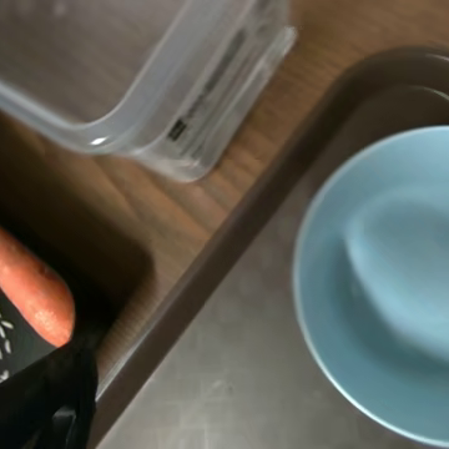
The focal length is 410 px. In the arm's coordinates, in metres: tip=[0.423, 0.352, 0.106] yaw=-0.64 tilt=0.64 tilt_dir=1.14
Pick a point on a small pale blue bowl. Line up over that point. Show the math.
Small pale blue bowl: pixel (443, 161)
Where the gripper would land: (305, 345)
Error right in the picture ≈ 0.060 m
Error up in the picture ≈ 0.078 m
Picture right, in the arm's axes = (cos(yaw), sin(yaw)) = (cos(-0.64), sin(-0.64)) = (0.802, -0.597)
Picture up, in the arm's axes = (-sin(yaw), cos(yaw)) = (0.597, 0.802)
Move = error right × picture right + error up × picture up = 0.060 × (0.802, -0.597) + 0.078 × (0.597, 0.802) = (0.095, 0.027) m
Goal = tip + move = (0.423, 0.352) + (0.095, 0.027) = (0.518, 0.379) m
Length of the move = √(0.095² + 0.027²) = 0.099 m
Already lined up (within 0.02 m)? 0.099 ≥ 0.02, so no
